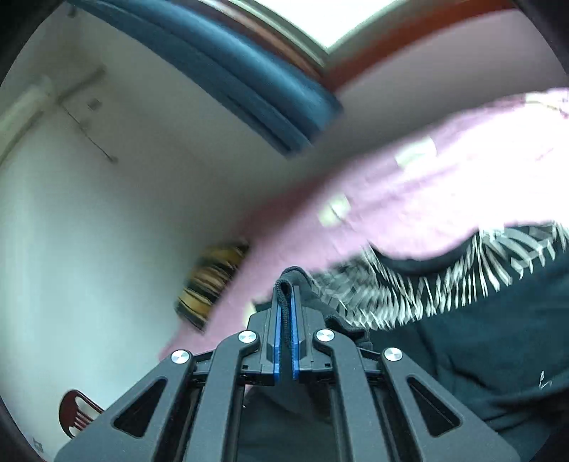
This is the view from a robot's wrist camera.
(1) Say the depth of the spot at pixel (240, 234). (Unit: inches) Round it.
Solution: 45 inches
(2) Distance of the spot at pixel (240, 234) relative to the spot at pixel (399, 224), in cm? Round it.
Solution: 89 centimetres
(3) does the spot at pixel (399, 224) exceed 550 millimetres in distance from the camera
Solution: no
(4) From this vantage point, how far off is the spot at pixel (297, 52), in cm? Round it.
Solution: 55 centimetres
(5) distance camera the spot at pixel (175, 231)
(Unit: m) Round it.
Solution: 1.06 metres
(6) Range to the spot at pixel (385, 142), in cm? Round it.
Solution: 64 centimetres
